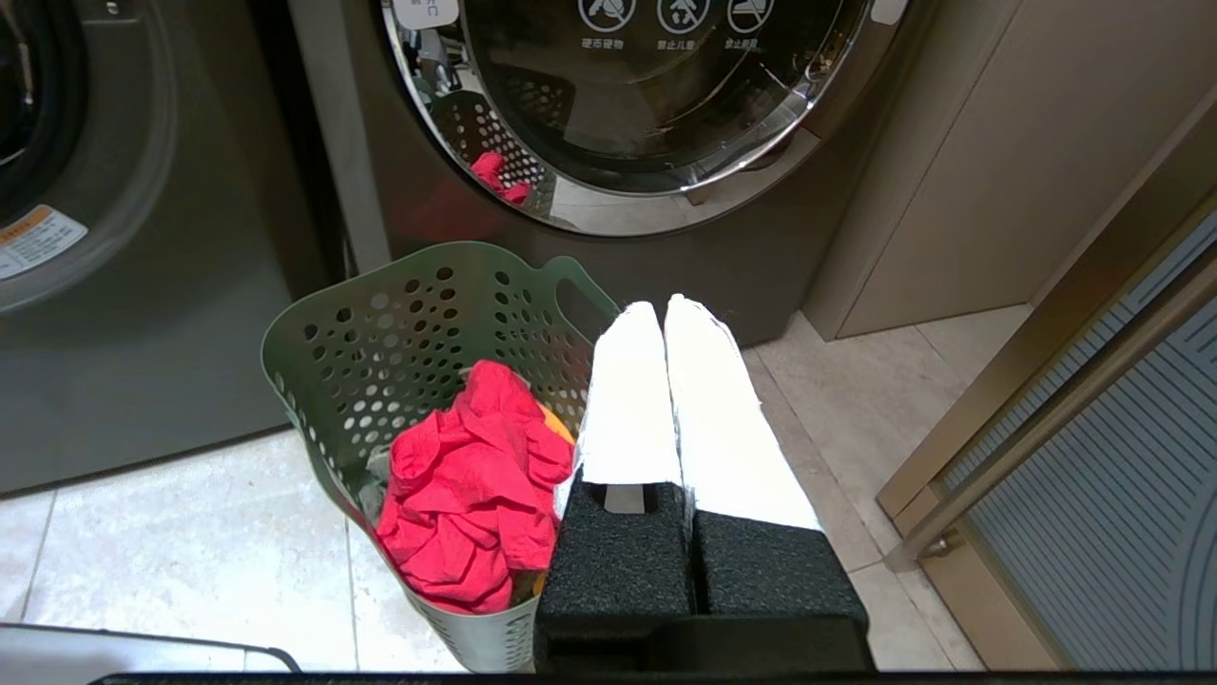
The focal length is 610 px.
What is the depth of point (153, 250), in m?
0.598
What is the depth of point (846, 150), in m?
0.808
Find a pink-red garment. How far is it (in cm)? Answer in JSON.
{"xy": [479, 462], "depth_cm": 63.0}
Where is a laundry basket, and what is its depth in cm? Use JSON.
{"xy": [369, 348], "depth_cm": 70.5}
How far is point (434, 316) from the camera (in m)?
0.732
